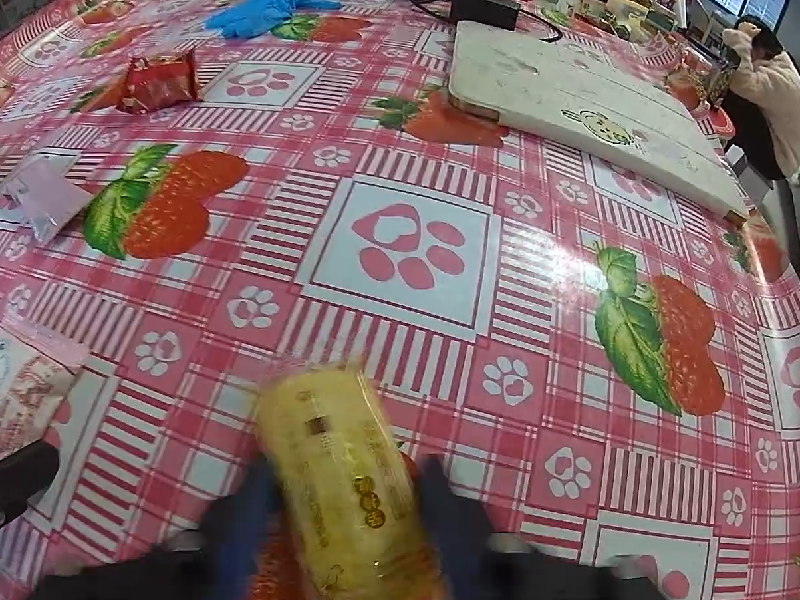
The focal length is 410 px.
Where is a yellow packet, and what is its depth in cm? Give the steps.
Pixel: (321, 422)
Endpoints: (288, 515), (411, 482)
Size in the image = √((411 - 288)² + (515 - 482)²) = 127 px
Physical size ≈ 3.6 cm
Depth = focal length · physical size / size in the image = 410 · 3.6 / 127 = 11.6 cm
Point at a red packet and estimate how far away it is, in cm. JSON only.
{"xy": [159, 82], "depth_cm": 20.2}
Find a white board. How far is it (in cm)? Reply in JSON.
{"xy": [542, 88], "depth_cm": 21.5}
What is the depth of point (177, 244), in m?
0.163
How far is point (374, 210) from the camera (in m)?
0.170
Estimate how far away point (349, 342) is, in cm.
14.4
